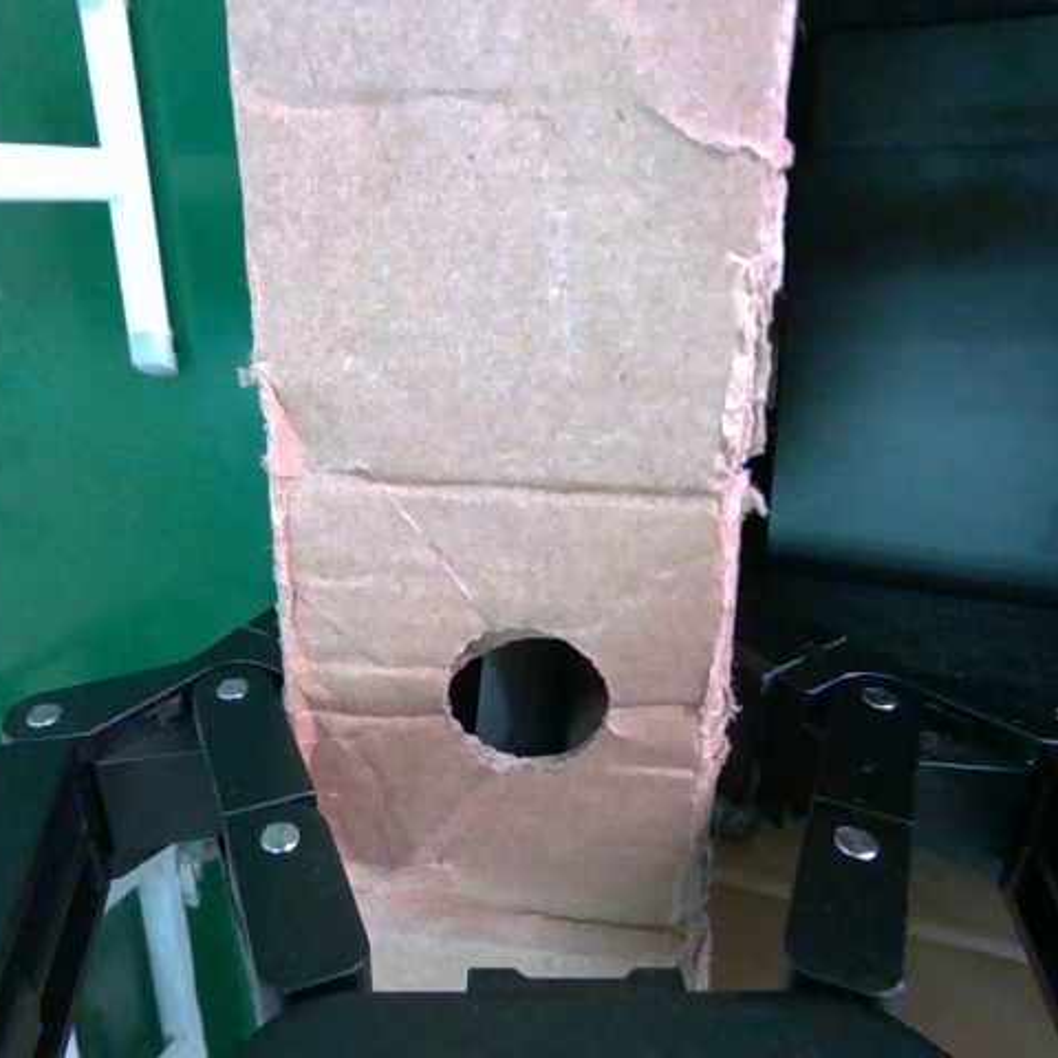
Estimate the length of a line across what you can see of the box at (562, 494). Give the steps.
Physical span: about 5.4 cm
Edges: (270, 494), (743, 494)
Span in the image = 743 - 270 = 473 px
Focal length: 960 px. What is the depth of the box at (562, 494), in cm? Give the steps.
Depth = focal length * physical span / span in the image = 960 * 5.4 / 473 = 11.0 cm
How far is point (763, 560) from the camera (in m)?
0.416
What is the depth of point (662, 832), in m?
0.118
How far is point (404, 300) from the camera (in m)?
0.104
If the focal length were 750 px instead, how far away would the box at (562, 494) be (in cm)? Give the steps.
Depth = focal length * physical span / span in the image = 750 * 5.4 / 473 = 8.6 cm
